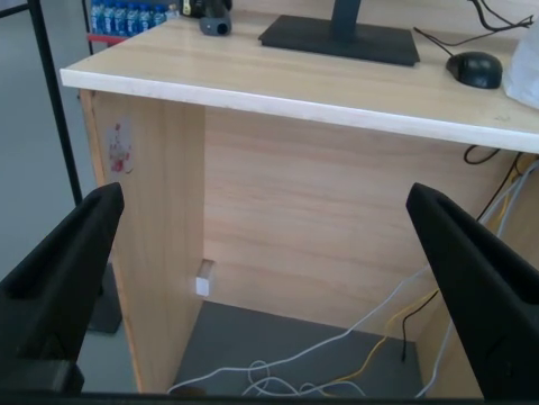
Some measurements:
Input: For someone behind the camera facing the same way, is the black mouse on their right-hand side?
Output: yes
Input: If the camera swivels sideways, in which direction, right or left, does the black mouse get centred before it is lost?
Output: right
